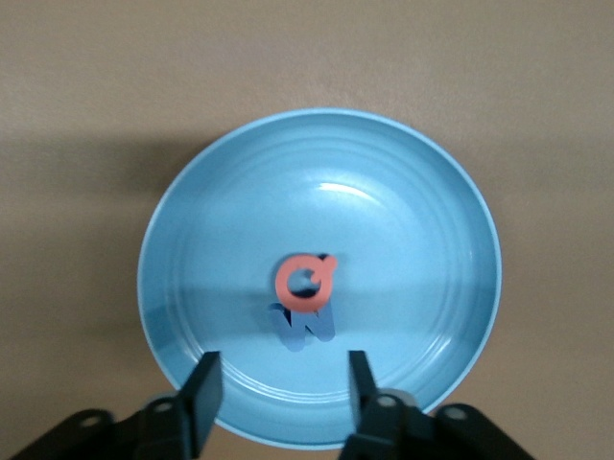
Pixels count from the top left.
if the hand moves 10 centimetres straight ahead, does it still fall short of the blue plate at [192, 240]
Nope.
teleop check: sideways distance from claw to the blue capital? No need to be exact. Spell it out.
Right: one centimetre.
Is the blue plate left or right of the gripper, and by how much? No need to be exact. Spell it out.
Left: five centimetres.
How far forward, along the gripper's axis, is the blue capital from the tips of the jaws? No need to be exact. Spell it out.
Six centimetres.
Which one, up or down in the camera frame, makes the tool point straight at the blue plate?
Up.
